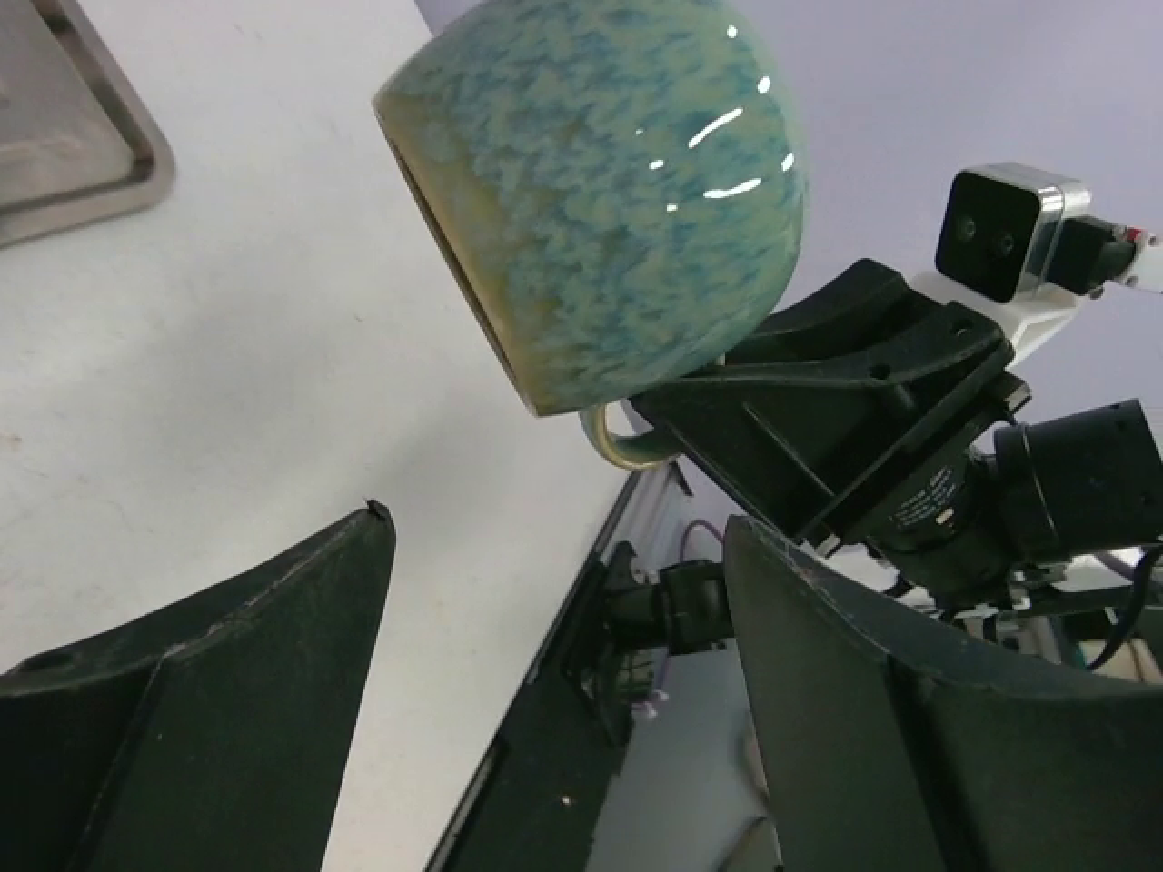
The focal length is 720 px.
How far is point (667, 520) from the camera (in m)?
0.909
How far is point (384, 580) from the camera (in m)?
0.145
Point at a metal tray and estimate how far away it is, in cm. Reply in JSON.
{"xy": [86, 155], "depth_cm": 39.1}
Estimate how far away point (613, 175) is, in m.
0.151
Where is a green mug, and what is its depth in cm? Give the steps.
Position in the image: (600, 153)
Endpoints: (462, 287), (792, 122)
Size in the image = √((792 − 462)² + (287 − 122)²) = 369 px
Physical size ≈ 8.3 cm
Distance = focal length × physical size ÷ size in the image = 720 × 8.3 ÷ 369 = 16.2 cm
